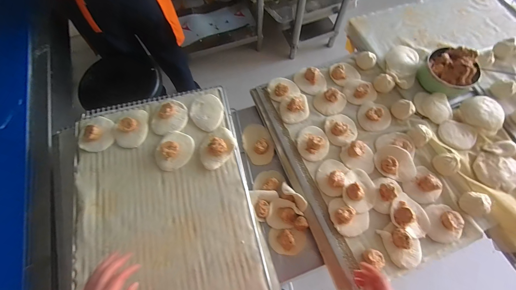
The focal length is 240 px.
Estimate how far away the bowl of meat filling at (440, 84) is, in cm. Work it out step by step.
Edges: (424, 61), (470, 88)
Actual span ≈ 16.0 cm
Apparent span = √((470 - 424)² + (88 - 61)²) = 53 px
Distance = focal length · actual span / apparent span = 240 · 16.0 / 53 = 72.5 cm
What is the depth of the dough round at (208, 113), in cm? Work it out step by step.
Edges: (207, 93), (207, 132)
Actual span ≈ 10.4 cm
Apparent span = 132 - 93 = 39 px
Distance = focal length · actual span / apparent span = 240 · 10.4 / 39 = 64.0 cm
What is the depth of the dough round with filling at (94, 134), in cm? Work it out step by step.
Edges: (78, 137), (114, 137)
Actual span ≈ 9.2 cm
Apparent span = 114 - 78 = 36 px
Distance = focal length · actual span / apparent span = 240 · 9.2 / 36 = 61.3 cm
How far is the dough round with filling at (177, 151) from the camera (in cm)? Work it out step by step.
Edges: (173, 131), (173, 170)
Actual span ≈ 9.8 cm
Apparent span = 170 - 131 = 39 px
Distance = focal length · actual span / apparent span = 240 · 9.8 / 39 = 60.3 cm
